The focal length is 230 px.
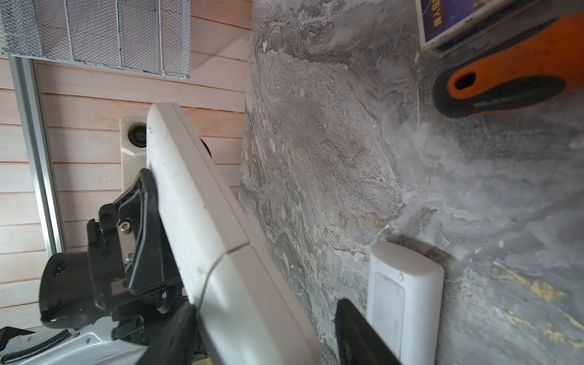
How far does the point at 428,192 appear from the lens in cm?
17.6

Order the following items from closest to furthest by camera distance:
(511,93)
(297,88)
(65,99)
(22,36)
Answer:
(511,93)
(297,88)
(22,36)
(65,99)

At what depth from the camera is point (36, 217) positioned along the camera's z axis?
1.528 feet

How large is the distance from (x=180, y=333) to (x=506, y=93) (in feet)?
0.53

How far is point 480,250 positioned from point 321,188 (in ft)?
0.51

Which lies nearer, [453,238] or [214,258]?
[214,258]

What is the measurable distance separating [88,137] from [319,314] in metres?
0.58

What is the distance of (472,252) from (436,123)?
0.08m

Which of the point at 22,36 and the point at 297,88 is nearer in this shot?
the point at 297,88

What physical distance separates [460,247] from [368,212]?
7.4 cm

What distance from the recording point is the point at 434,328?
0.17m

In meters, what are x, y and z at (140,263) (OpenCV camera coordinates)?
(-0.094, 0.047, 0.134)

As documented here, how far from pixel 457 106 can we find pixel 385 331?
5.86 inches

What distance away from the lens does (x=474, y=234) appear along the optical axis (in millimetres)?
153

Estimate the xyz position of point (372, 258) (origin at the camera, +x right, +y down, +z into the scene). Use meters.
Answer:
(0.060, 0.055, 0.190)

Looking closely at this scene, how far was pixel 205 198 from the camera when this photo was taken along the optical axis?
82 millimetres

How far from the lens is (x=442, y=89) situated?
0.448ft

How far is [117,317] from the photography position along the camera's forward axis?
225mm

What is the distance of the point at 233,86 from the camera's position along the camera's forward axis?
22.96 inches

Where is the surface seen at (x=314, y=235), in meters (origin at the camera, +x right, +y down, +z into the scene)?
(0.026, 0.062, 0.300)

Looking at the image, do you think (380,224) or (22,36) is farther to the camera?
(22,36)

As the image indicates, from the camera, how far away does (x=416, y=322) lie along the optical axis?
16.4 cm

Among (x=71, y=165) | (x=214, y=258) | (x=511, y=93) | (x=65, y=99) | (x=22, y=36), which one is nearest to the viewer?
(x=214, y=258)
